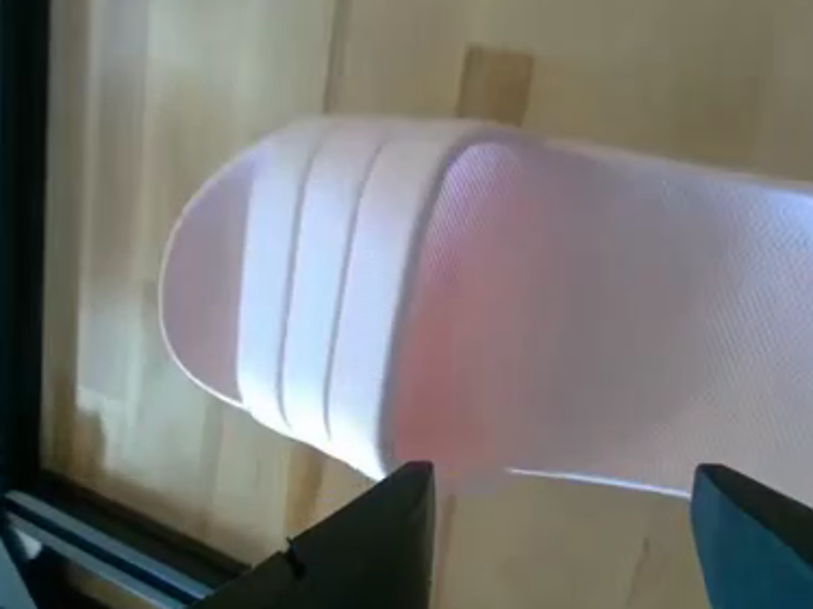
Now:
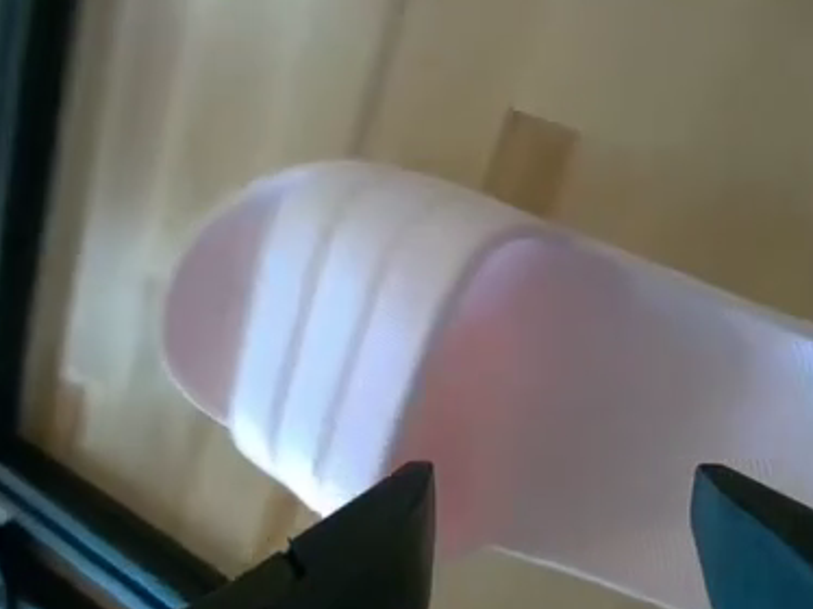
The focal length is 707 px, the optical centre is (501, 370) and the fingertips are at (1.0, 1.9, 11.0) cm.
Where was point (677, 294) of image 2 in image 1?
[652, 179]
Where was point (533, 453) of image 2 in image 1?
[535, 365]
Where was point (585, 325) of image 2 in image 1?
[567, 227]
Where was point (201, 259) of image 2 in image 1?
[191, 239]
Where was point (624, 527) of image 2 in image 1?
[637, 424]
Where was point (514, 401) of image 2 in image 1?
[507, 316]
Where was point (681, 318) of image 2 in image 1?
[659, 202]
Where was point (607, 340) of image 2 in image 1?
[590, 239]
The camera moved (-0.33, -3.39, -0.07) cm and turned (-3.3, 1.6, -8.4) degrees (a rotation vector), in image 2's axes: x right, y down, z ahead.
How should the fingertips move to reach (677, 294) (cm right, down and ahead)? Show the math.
Match in image 1: (652, 179)
Lens distortion: small
Corrected for the turn = (652, 179) rotated by (3.3, -1.6, 8.4) degrees = (663, 159)
Shift in y = 159 - 294 = -135 px
Pixels from centre = 159 - 370 = -211 px
Depth = (focal length * move down - pixels from centre * move ahead) / shift = (707 * (-3.39) - (-211) * (-0.07)) / (-135) = (-2396.73 - 14.77) / (-135) = -2411.5 / (-135) = 17.9 cm
Right of the camera = (x - centre x) * depth / focal length = (677 - 501) * 17.9 / 707 = 4.5 cm
Down from the camera = (y - centre y) * depth / focal length = (294 - 370) * 17.9 / 707 = -1.9 cm
From the fingertips = (right, down, depth) - fingertips = (4.5, -1.9, 17.9) - (1.0, 1.9, 11.0) = (3.5, -3.8, 6.9) cm
Between the fingers? no
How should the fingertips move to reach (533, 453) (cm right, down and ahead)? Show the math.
Match in image 1: (535, 365)
Lens distortion: small
Corrected for the turn = (535, 365) rotated by (3.3, -1.6, 8.4) degrees = (519, 328)
Shift in y = 328 - 453 = -125 px
Pixels from centre = 328 - 370 = -42 px
Depth = (focal length * move down - pixels from centre * move ahead) / shift = (707 * (-3.39) - (-42) * (-0.07)) / (-125) = (-2396.73 - 2.94) / (-125) = -2399.67 / (-125) = 19.2 cm
Right of the camera = (x - centre x) * depth / focal length = (533 - 501) * 19.2 / 707 = 0.9 cm
Down from the camera = (y - centre y) * depth / focal length = (453 - 370) * 19.2 / 707 = 2.3 cm
From the fingertips = (right, down, depth) - fingertips = (0.9, 2.3, 19.2) - (1.0, 1.9, 11.0) = (-0.1, 0.4, 8.2) cm
Between the fingers? no
